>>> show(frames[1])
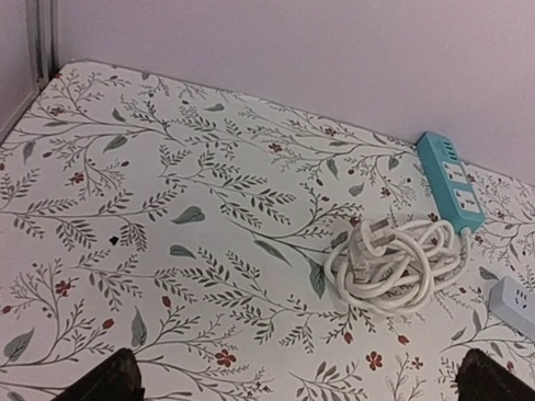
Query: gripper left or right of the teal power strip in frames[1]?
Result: left
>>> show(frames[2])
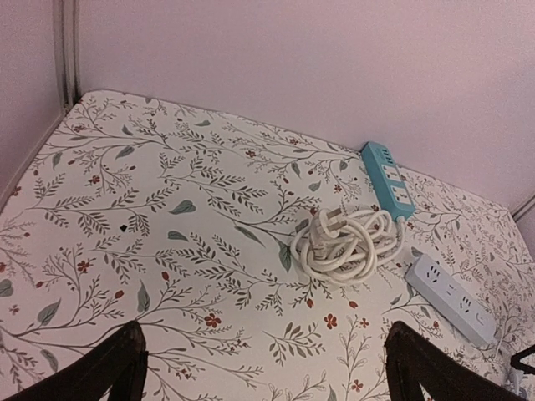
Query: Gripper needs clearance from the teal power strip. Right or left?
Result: left
